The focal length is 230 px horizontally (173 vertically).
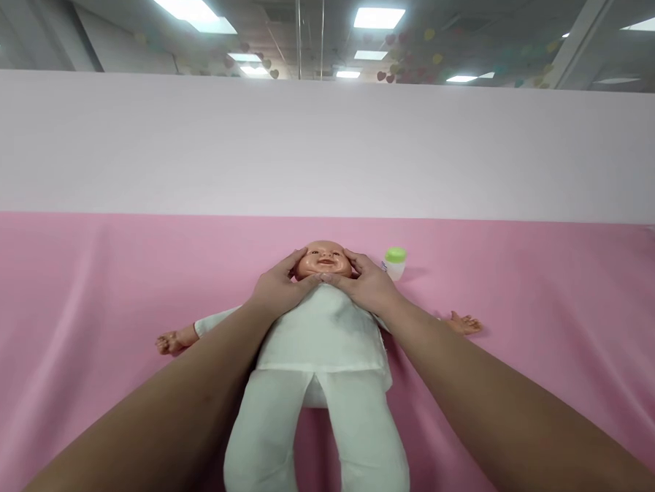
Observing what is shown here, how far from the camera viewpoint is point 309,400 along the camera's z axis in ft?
0.87

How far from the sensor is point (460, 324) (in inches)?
14.44

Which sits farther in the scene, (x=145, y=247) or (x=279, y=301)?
(x=145, y=247)

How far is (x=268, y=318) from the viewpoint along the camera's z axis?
0.32 meters

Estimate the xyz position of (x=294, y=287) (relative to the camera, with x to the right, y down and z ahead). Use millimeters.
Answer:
(-50, 82, 348)

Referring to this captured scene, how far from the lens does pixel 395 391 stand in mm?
302

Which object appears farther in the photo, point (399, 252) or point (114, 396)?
point (399, 252)

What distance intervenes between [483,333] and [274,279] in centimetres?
35.7

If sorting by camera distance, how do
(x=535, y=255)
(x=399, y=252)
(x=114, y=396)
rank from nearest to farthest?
(x=114, y=396)
(x=399, y=252)
(x=535, y=255)

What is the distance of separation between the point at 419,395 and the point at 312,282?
234mm

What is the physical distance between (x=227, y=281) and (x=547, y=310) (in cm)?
64.2

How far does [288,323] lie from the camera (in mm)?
326

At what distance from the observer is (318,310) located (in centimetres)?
33.7

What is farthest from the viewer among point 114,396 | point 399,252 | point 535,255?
point 535,255

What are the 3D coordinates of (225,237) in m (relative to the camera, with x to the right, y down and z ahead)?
(-0.319, -0.037, 0.725)

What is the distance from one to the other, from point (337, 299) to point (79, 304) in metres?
0.48

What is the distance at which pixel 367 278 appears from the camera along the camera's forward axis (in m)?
0.36

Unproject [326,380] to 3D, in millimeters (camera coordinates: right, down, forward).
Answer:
(-2, 190, 252)

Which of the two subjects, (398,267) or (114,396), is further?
(398,267)

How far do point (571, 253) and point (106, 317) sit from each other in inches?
42.96

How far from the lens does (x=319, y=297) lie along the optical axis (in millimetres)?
359

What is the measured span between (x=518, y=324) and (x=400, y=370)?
24.2 centimetres

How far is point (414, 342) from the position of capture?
0.946 feet
